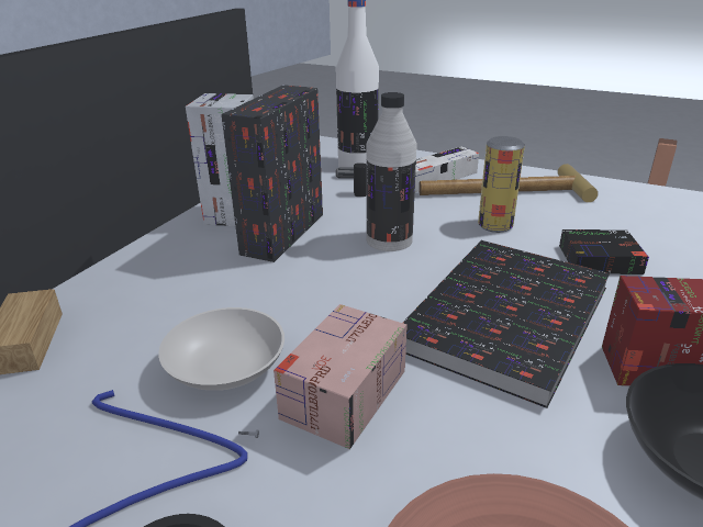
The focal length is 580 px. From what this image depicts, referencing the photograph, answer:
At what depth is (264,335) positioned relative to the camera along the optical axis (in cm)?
63.5

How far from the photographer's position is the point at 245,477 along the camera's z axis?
1.606 ft

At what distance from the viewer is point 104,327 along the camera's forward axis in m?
0.68

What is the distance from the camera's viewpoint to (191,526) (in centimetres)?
42.6

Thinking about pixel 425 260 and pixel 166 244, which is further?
pixel 166 244

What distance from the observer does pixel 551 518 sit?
0.44 m

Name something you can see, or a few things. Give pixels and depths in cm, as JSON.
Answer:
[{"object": "bottle", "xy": [356, 90], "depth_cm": 100.4}, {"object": "hammer", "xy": [526, 184], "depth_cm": 98.2}, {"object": "cylinder", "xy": [360, 179], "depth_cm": 97.2}, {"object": "box", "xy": [274, 169], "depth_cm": 75.2}]

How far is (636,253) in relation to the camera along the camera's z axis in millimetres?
755

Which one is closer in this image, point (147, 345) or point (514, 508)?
point (514, 508)

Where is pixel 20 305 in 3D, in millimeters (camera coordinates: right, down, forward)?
(-372, 47, 651)

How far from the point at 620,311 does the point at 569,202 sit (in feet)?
1.37

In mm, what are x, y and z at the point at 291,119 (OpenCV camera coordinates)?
(-80, -192, 771)

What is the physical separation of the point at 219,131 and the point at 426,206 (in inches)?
13.79

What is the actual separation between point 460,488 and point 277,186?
458 millimetres

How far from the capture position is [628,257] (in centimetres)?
74.8

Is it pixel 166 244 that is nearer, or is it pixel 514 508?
pixel 514 508

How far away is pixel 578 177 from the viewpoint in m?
0.98

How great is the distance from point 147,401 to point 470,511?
0.32 m
